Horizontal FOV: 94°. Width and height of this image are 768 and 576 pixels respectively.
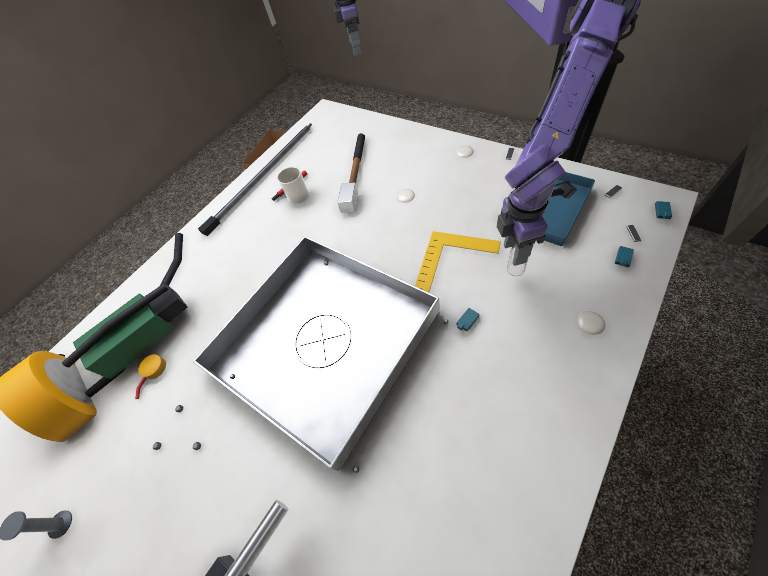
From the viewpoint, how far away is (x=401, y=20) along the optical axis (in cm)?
224.6

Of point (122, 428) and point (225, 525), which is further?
point (122, 428)

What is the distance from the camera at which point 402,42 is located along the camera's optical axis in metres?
2.355

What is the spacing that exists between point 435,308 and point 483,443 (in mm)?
288

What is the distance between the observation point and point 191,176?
8.342ft

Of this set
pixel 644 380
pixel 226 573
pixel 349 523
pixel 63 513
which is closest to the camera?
pixel 226 573

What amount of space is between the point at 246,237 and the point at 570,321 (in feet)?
2.943

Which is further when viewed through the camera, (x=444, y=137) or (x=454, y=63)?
(x=454, y=63)

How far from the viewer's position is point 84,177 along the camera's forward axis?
7.109 feet

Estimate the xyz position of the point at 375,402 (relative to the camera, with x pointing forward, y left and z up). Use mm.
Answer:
(716, 17, -227)

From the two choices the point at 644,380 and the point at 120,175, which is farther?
the point at 120,175

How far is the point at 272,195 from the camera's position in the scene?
1.162 meters

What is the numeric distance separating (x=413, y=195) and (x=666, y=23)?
155.9cm

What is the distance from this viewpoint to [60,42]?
1.854 meters

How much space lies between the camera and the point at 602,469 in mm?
639

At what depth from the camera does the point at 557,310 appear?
0.808m

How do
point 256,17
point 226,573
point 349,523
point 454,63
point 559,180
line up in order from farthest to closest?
point 256,17, point 454,63, point 559,180, point 349,523, point 226,573

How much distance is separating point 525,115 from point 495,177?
60.98 inches

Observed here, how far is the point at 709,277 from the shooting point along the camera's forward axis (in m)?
1.574

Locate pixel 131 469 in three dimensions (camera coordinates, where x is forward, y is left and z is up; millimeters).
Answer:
(768, 537, -386)

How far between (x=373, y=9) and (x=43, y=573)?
2.872 meters

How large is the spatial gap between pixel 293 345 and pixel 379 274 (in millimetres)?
266

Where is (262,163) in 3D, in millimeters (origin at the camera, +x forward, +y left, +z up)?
(1259, 423, 434)
